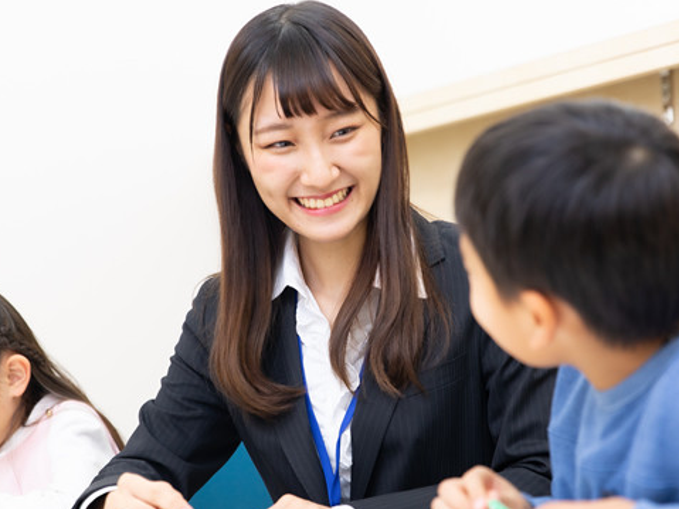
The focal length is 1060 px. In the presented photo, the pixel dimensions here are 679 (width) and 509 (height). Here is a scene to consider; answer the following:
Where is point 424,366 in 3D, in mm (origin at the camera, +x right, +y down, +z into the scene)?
(113, 149, 1411)

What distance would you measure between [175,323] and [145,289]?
129mm

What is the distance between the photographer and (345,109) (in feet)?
4.59

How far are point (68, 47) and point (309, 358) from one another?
1638 millimetres

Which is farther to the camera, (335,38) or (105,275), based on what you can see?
(105,275)

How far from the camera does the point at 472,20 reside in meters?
2.81

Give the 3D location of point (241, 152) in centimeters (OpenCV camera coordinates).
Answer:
(-14, -15, 155)

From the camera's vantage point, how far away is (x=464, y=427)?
1424mm

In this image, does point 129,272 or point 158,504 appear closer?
point 158,504

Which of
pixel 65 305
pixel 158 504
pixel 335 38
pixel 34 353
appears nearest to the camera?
pixel 158 504

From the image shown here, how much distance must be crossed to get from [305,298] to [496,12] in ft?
4.79

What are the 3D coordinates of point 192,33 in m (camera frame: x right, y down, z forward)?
(-0.42, -0.64, 3.06)

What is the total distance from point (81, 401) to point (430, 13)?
1489 mm

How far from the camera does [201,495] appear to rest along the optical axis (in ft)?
6.02

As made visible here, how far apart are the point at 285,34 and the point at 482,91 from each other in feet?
3.31

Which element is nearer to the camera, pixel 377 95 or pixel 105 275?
pixel 377 95

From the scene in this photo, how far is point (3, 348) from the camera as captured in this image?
6.59 ft

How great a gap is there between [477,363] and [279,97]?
440 mm

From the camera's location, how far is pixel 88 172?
2.83m

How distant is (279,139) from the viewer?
4.68 feet

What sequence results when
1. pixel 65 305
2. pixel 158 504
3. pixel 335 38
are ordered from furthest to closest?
pixel 65 305
pixel 335 38
pixel 158 504

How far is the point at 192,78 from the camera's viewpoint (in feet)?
10.0

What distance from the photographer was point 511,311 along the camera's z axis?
82 centimetres
